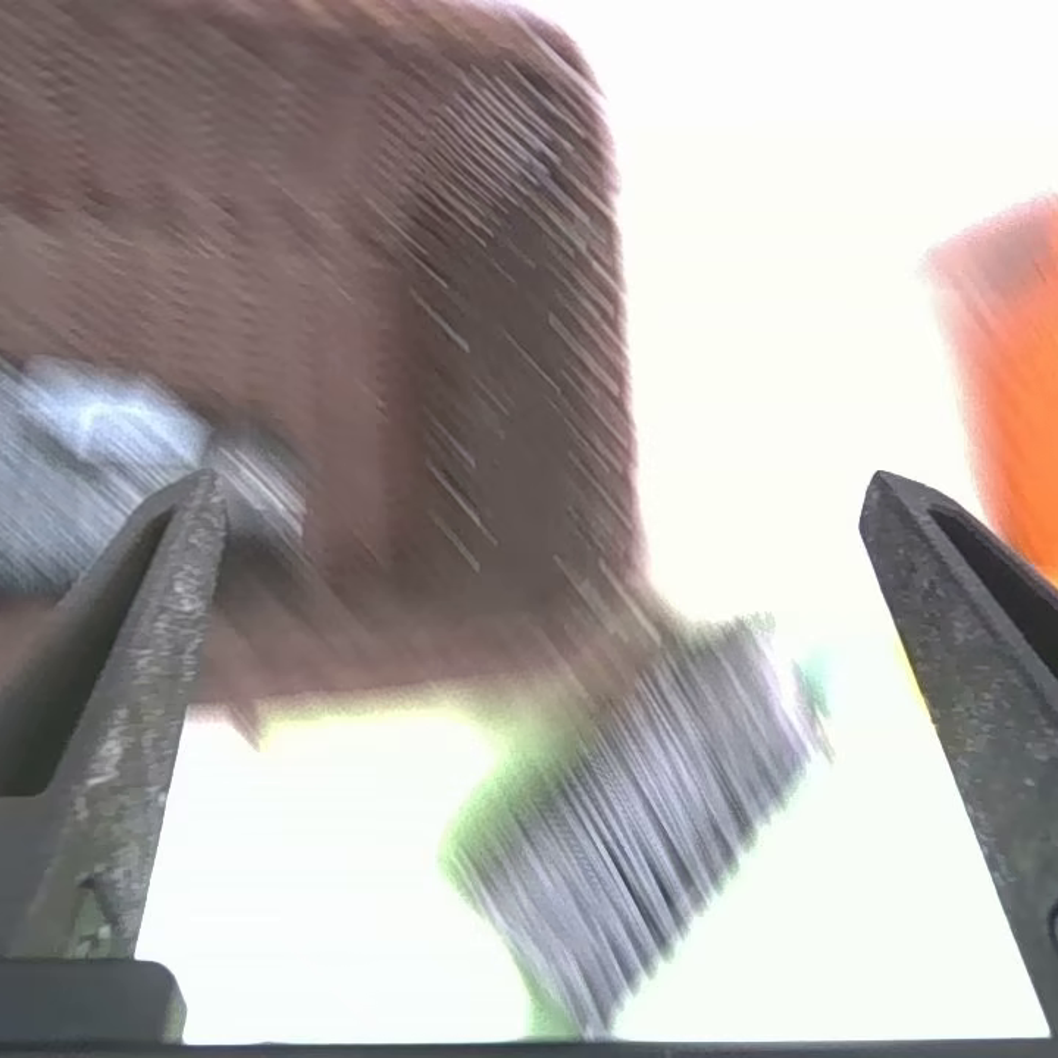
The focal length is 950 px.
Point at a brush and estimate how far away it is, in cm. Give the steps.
Location: (597, 847)
Opposite edges: (513, 954), (767, 631)
Size in the image = √((767 − 513)² + (954 − 631)²) = 411 px
Actual size ≈ 13.6 cm
Distance = focal length × actual size ÷ size in the image = 950 × 13.6 ÷ 411 = 31.4 cm
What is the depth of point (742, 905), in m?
0.35
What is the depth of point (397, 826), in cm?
31.9
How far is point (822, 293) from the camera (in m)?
0.43
